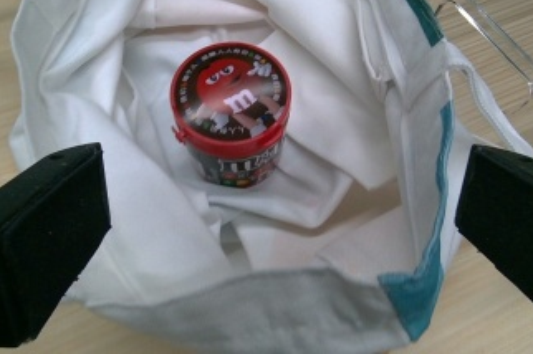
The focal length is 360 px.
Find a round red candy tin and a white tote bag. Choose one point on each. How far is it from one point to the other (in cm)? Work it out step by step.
Round red candy tin: pixel (230, 85), depth ≈ 18.8 cm
White tote bag: pixel (302, 285), depth ≈ 12.9 cm
Gap across the image ≈ 8.9 cm
Depth gap = 18.8 − 12.9 = 5.9 cm
Straight-line distance = √(gap across the image² + depth gap²) = √(8.9² + 5.9²) = 10.7 cm
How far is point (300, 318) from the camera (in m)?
0.132
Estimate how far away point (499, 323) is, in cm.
21.8
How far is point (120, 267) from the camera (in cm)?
16.0
